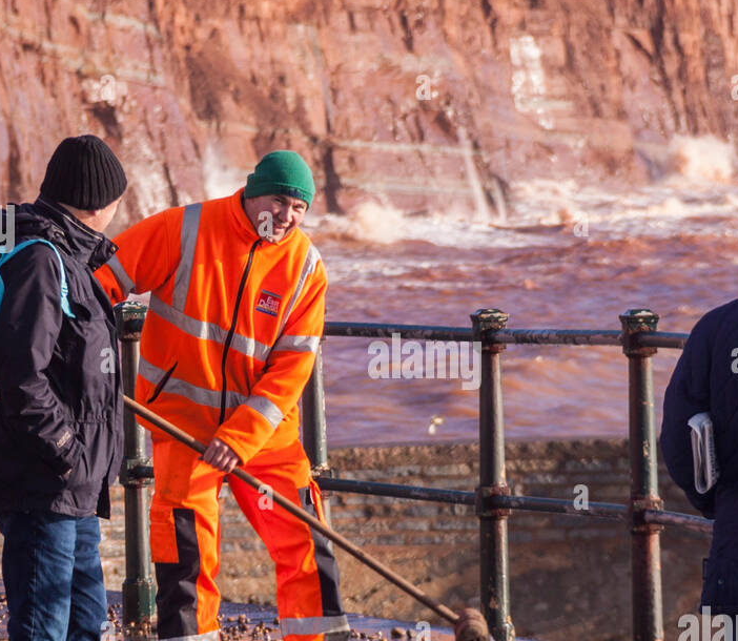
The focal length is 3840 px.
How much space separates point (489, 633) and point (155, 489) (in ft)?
6.29

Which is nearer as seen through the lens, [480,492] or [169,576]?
[169,576]

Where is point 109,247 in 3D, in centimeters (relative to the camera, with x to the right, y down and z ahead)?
(-69, -19, 1025)

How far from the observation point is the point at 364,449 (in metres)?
35.2

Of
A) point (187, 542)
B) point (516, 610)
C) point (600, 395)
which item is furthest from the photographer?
point (600, 395)

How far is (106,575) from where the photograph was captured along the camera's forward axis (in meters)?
32.2

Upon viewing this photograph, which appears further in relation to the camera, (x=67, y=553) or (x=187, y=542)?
(x=187, y=542)

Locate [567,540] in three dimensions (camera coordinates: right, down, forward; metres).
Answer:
(1.99, 2.22, 38.59)

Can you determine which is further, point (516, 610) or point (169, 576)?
point (516, 610)

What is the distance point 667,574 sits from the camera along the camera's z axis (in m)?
40.2

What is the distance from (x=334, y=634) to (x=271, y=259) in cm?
126

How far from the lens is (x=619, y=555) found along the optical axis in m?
38.9

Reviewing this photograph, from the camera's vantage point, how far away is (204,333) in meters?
11.5

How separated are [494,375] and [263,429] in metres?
2.63

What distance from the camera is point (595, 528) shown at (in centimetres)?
3859

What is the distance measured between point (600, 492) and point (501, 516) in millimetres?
22233

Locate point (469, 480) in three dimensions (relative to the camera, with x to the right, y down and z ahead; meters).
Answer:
(0.94, 1.51, 36.06)

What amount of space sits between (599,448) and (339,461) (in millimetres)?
2604

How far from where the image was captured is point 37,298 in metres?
9.36

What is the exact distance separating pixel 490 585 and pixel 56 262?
487cm

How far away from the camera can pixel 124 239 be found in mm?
11536

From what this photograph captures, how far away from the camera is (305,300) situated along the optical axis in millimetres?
11665

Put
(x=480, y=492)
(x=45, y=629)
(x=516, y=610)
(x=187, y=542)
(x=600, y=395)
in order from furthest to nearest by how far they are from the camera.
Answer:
(x=600, y=395) → (x=516, y=610) → (x=480, y=492) → (x=187, y=542) → (x=45, y=629)
